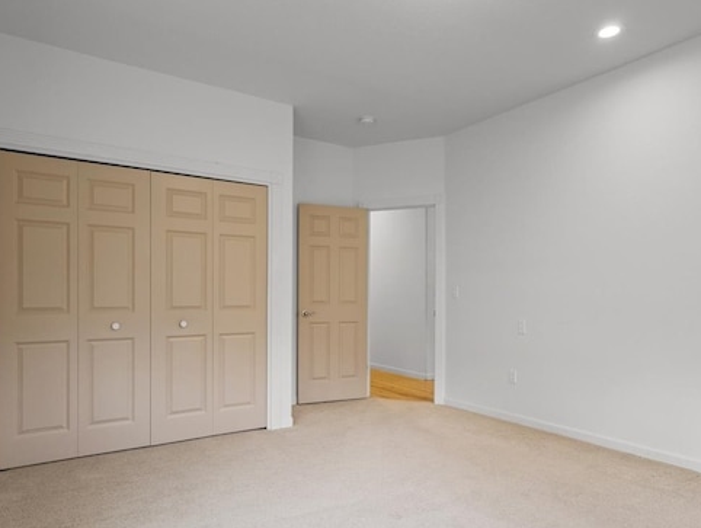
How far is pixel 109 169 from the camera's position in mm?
3479

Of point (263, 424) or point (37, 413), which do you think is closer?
point (37, 413)

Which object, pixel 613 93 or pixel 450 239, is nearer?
pixel 613 93

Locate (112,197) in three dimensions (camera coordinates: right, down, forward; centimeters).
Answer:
(-162, -45, 349)

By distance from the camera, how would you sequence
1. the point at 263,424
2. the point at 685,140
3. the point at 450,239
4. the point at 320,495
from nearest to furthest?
the point at 320,495 < the point at 685,140 < the point at 263,424 < the point at 450,239

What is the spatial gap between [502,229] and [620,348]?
144 cm

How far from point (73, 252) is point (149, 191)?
0.65 meters

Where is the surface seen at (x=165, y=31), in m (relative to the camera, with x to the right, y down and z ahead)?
(-1.11, -1.39, 3.12)

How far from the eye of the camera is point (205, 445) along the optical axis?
352cm

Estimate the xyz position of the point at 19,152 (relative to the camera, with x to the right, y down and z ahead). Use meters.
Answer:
(-2.04, -0.68, 3.20)

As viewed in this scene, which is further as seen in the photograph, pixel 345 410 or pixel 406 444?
pixel 345 410

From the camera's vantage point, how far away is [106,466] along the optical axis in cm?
310

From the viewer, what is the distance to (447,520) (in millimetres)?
2274

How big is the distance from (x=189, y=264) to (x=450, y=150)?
2.74 meters

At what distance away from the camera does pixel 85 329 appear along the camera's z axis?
10.9 ft

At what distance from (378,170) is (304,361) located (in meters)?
2.14

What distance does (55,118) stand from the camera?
330 centimetres

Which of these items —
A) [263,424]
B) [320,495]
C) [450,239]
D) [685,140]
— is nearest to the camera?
[320,495]

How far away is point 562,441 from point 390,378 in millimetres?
3074

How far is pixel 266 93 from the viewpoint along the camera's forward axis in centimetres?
402

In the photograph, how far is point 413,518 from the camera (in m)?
2.30

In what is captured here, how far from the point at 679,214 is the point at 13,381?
14.1 ft

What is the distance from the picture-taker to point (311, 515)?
2.36 m
